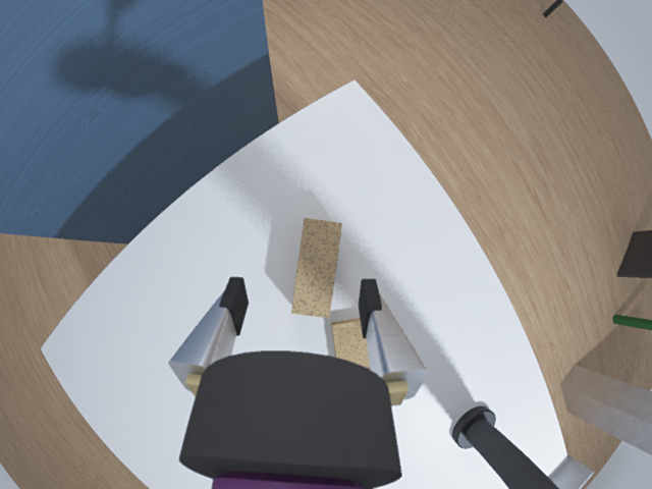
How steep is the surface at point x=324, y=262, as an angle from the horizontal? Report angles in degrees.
0
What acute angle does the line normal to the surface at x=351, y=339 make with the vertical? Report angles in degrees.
0
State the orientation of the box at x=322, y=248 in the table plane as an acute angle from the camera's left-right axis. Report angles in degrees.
82
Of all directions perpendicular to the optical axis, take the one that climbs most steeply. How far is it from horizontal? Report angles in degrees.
6
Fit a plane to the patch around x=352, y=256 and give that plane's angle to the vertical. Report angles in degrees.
90
